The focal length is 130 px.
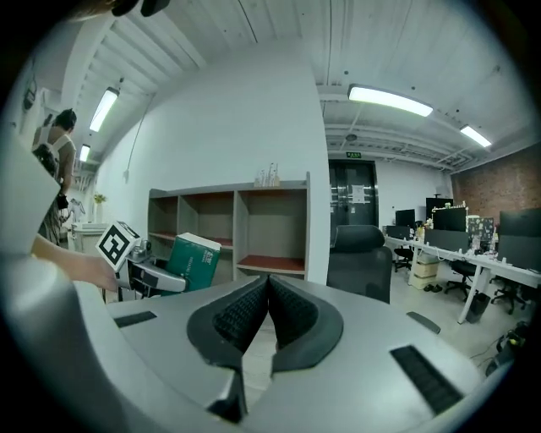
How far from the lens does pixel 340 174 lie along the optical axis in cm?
332.2

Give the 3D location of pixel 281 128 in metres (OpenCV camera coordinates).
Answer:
(0.056, -0.455, 0.603)

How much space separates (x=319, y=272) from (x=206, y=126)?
111.2 centimetres

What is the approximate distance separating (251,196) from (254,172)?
0.13 metres

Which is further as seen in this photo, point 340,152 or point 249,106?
point 340,152

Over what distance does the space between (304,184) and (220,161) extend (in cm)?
49.2

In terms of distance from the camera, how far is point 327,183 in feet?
1.82

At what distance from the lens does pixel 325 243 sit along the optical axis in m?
0.55

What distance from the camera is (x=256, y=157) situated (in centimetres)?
62.7

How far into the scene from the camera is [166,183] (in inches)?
30.83

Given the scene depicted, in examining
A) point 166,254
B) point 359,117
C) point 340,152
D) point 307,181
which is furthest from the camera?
point 340,152

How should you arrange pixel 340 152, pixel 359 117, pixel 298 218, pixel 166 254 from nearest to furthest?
pixel 298 218 → pixel 166 254 → pixel 359 117 → pixel 340 152

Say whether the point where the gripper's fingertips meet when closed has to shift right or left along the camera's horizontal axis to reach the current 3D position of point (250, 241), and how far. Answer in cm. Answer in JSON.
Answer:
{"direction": "left", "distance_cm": 9.3}

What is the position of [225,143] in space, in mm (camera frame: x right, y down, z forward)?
(-267, -419, 672)

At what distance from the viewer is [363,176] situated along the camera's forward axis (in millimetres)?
3116

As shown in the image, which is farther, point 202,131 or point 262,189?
point 202,131

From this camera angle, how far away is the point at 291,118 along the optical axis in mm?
592

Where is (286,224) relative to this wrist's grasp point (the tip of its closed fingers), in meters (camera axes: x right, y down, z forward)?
(0.081, -0.004, 0.489)

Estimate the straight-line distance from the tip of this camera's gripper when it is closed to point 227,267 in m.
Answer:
0.64

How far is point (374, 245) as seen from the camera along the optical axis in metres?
0.76

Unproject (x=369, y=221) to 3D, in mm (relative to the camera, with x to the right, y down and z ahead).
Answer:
(2743, 192, 2993)

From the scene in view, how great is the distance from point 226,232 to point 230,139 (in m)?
0.53

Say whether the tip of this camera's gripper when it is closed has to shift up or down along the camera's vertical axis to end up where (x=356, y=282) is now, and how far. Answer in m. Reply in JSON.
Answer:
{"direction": "down", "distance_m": 0.419}

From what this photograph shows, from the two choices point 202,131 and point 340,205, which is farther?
point 340,205

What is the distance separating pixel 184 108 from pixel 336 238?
5.353ft

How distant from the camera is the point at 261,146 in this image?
2.042 ft

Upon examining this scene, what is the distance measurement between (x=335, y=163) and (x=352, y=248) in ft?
11.10
